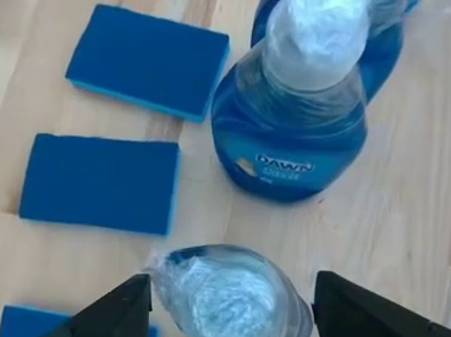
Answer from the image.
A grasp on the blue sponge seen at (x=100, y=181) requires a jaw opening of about 2.3 inches.
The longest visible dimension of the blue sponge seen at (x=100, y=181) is 4.0 inches.
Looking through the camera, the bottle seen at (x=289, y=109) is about 5.4 inches away.
